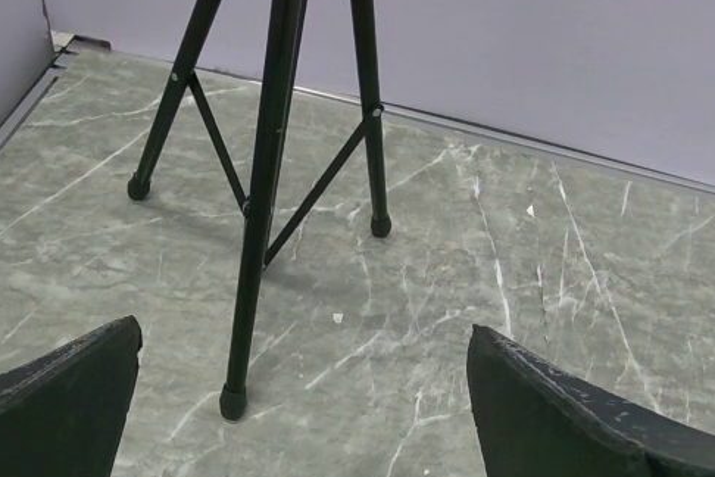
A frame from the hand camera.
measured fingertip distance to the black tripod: 7 inches
